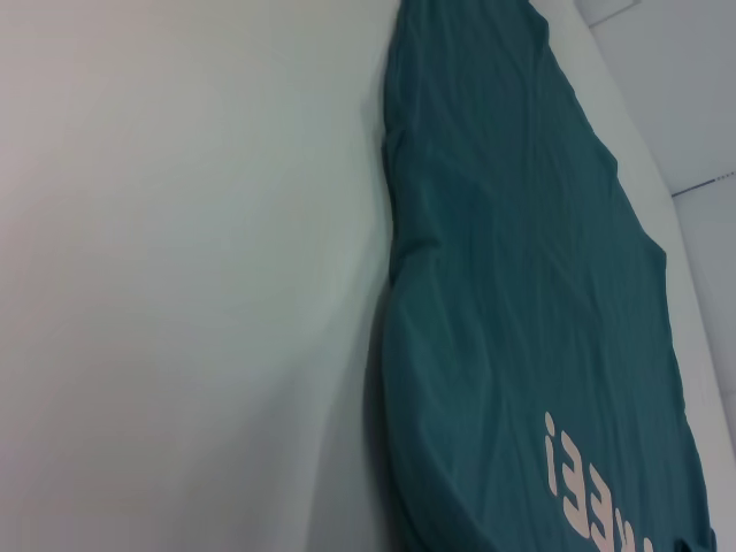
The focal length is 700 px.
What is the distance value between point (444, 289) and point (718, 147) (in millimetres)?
1004

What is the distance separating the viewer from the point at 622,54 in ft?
3.382

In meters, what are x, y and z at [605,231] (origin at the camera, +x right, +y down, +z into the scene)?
(0.230, -0.046, 0.662)

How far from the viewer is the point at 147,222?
0.615 feet

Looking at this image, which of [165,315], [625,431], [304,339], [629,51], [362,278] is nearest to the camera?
[165,315]

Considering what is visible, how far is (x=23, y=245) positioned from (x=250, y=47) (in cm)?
13.1

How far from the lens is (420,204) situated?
0.313 metres

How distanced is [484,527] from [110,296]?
0.600 ft

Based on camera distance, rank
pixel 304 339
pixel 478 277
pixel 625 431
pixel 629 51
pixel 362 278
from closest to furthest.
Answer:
pixel 304 339, pixel 362 278, pixel 478 277, pixel 625 431, pixel 629 51

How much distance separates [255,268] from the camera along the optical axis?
22.0 centimetres

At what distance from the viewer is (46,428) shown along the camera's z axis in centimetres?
14.7

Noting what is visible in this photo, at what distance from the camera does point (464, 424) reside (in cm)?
29.2

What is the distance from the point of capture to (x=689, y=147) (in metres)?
1.141

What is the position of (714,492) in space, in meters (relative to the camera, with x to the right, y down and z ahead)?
(0.367, 0.220, 0.733)

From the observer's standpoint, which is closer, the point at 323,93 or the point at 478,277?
the point at 323,93

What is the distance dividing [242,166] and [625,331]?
469 mm

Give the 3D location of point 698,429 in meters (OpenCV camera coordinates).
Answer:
(0.366, 0.161, 0.767)

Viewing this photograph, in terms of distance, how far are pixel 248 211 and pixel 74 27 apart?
0.071 m

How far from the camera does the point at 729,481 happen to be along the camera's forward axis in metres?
0.842

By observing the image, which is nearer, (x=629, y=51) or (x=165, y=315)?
(x=165, y=315)

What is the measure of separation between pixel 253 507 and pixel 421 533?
0.076m

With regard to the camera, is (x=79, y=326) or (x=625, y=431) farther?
(x=625, y=431)

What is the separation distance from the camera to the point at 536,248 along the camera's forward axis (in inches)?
18.35
